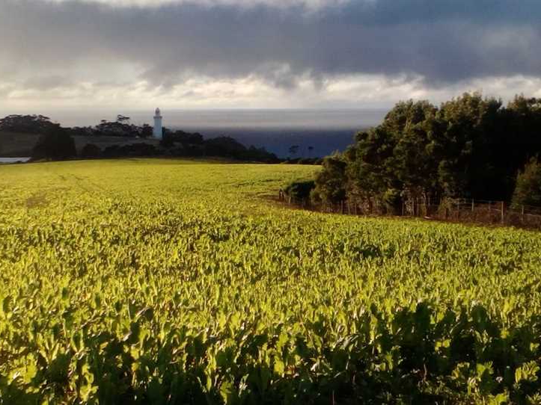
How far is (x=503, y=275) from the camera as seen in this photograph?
13.7 meters

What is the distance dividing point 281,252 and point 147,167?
51.9 meters

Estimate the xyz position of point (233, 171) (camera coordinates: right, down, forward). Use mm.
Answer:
(-4132, -3423, 60283)

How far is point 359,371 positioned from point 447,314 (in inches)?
66.4

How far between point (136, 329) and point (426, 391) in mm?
3602

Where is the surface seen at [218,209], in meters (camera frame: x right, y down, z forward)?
(-2.68, 0.37, 28.28)

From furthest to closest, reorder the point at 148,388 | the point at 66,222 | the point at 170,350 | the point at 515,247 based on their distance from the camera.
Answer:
the point at 66,222, the point at 515,247, the point at 170,350, the point at 148,388

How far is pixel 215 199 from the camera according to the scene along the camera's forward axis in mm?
36286

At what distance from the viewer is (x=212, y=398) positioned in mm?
5727

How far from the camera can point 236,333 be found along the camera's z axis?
702 centimetres

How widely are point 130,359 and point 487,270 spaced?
10590 millimetres

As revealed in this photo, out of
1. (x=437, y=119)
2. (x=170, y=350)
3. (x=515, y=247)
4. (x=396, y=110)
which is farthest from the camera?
(x=396, y=110)

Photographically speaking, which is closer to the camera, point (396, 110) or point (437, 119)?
point (437, 119)

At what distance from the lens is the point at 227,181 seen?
5050 centimetres

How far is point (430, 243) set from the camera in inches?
736

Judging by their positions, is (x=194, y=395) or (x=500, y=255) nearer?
(x=194, y=395)

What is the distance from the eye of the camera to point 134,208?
27.9 m

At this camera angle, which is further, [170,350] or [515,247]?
[515,247]

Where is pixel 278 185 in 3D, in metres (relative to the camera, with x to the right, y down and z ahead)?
(0.74, -1.54, 50.01)

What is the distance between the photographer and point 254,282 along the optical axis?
40.1 feet

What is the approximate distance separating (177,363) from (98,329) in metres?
1.91

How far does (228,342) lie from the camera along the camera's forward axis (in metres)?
6.56

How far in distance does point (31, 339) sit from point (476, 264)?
12.1 meters
